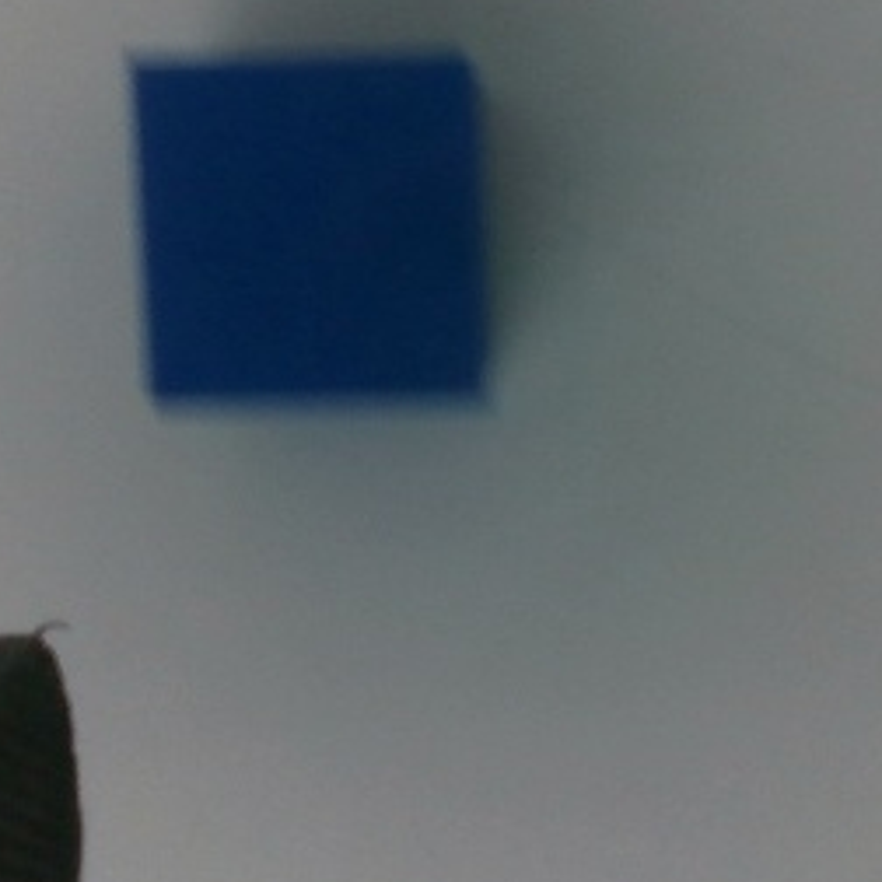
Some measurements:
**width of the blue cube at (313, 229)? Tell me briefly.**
Width-wise, the blue cube at (313, 229) comes in at 5.0 cm.

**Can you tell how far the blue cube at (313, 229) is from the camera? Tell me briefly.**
Looking through the camera, the blue cube at (313, 229) is about 22.5 cm away.

